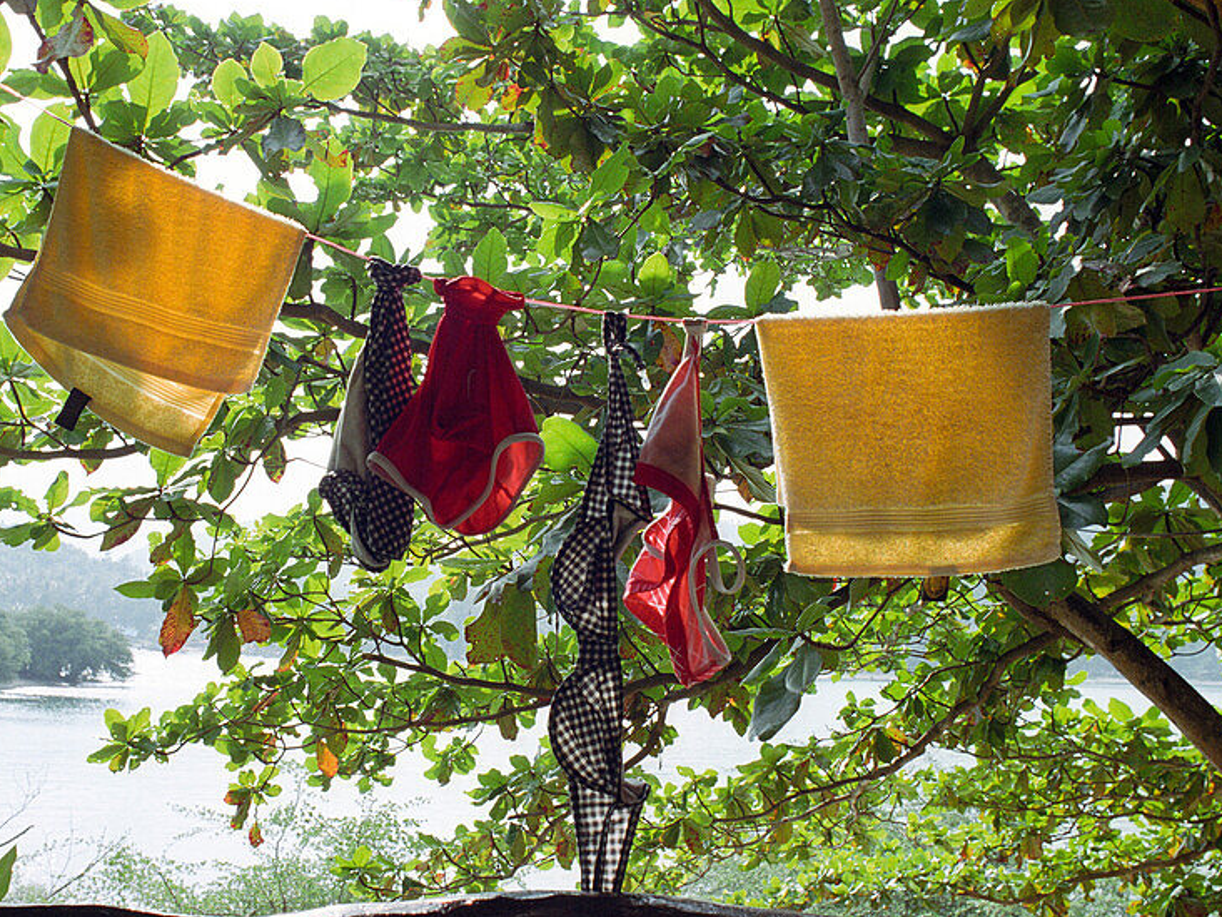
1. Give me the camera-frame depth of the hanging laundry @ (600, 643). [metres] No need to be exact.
1.73 metres
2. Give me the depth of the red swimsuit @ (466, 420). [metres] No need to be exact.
1.87 metres
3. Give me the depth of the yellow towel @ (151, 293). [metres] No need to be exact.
1.87 metres
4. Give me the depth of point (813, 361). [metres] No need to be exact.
1.93 metres
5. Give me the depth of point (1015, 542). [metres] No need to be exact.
1.87 metres
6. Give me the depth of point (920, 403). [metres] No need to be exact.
1.90 metres
